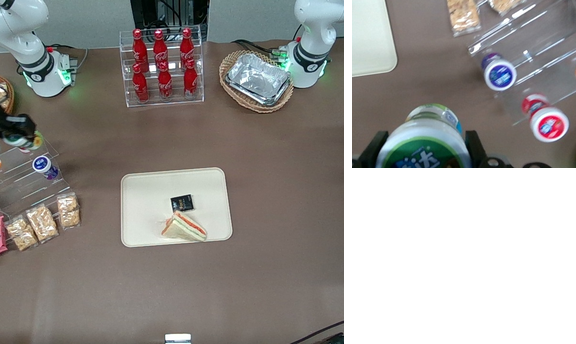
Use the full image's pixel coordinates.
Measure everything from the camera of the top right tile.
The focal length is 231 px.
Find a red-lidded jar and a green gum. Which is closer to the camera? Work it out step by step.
Red-lidded jar: at (546, 123), depth ≈ 37.0 cm
Green gum: at (424, 156), depth ≈ 11.9 cm
Depths: 11.9 < 37.0
Closer to the camera: green gum
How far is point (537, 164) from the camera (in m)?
0.100
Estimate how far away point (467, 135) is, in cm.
13.5
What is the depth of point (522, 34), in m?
0.559
